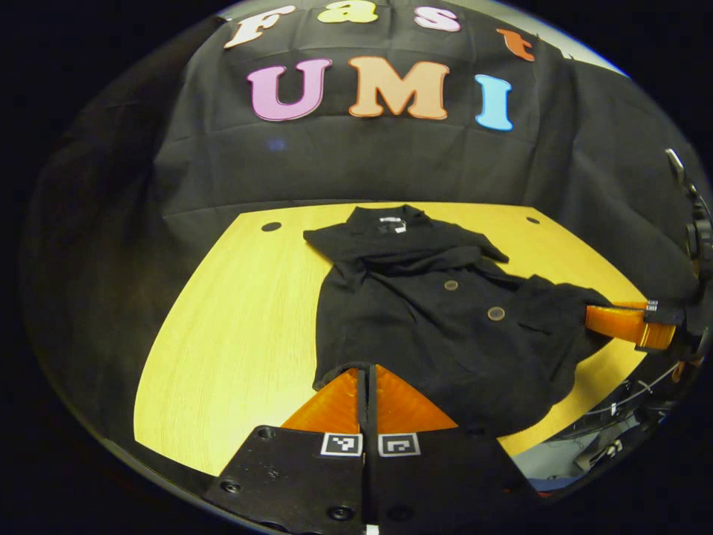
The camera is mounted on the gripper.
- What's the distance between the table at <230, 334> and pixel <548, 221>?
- 0.906 m.
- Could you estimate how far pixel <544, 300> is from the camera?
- 0.255 m.
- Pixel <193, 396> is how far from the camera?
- 0.178 m.
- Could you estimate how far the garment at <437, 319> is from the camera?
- 0.262 m.
